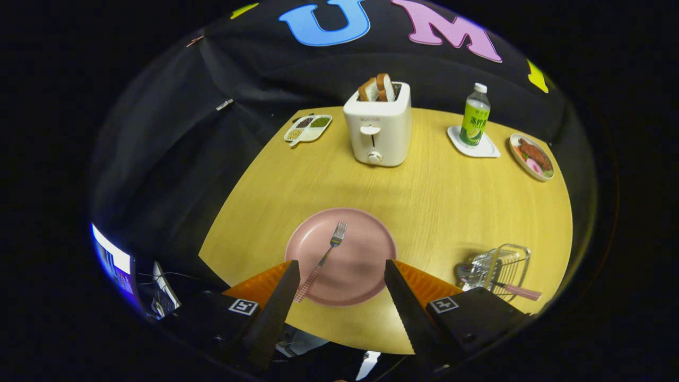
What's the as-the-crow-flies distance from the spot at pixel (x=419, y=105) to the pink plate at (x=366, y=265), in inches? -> around 25.6 inches
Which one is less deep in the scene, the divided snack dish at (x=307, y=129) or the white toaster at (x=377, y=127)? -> the white toaster
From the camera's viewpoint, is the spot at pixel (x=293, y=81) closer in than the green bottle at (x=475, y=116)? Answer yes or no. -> no
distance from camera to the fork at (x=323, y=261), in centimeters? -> around 28.9 centimeters
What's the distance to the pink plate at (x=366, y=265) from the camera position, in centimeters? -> around 27.2 centimeters
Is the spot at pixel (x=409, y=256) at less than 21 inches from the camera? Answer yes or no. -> yes
